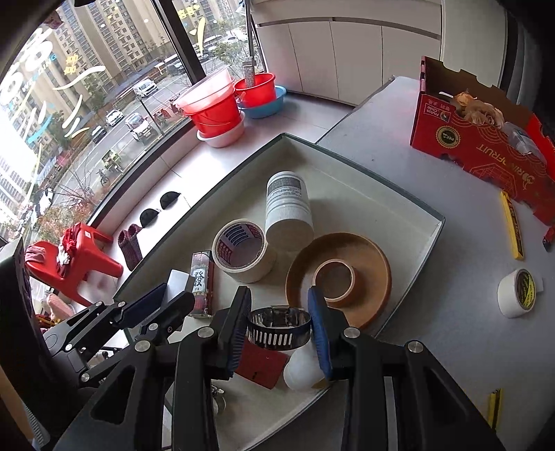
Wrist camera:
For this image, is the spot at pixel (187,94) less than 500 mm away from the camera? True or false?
false
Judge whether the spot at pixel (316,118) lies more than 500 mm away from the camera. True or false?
true
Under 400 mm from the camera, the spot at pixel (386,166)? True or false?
true
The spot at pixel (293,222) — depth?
156 mm
